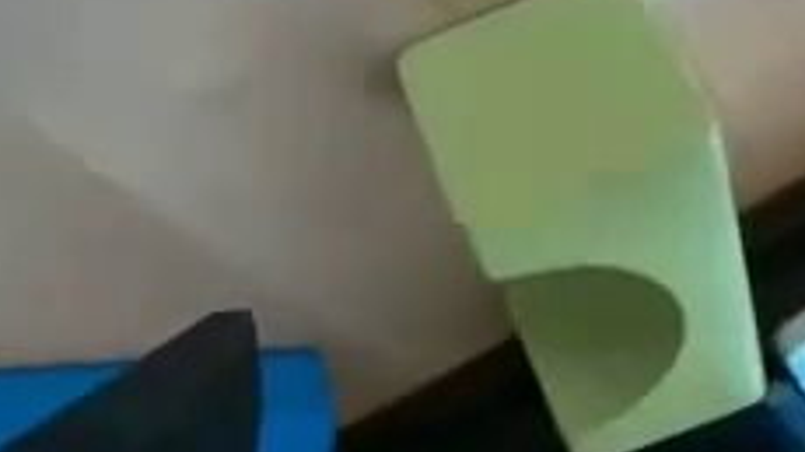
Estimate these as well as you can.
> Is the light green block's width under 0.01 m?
no
